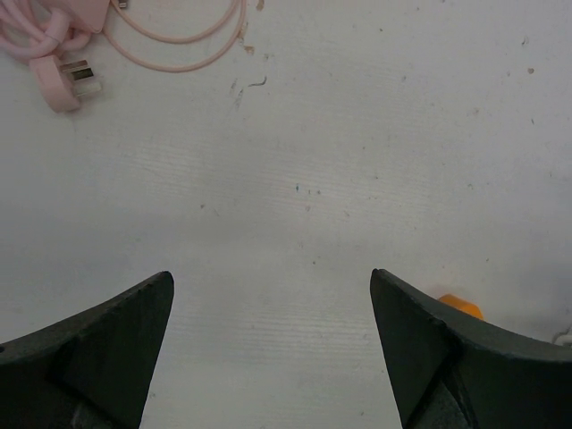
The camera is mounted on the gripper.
### How far off is the spot at pixel (527, 116) from whoever took this picture? Round it.
0.32 m.

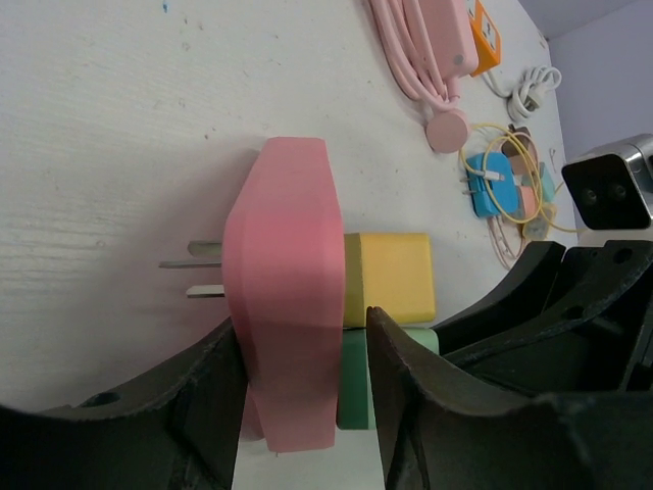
### How far off is the spot at pixel (543, 308) from whoever took this picture? Round it.
0.21 m.

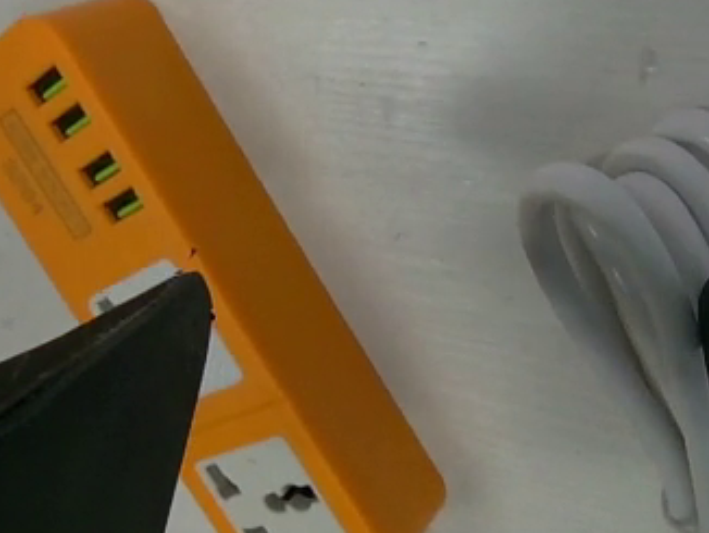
### How far off is the spot at pixel (503, 75) from whoever took this picture? Round it.
0.18 m.

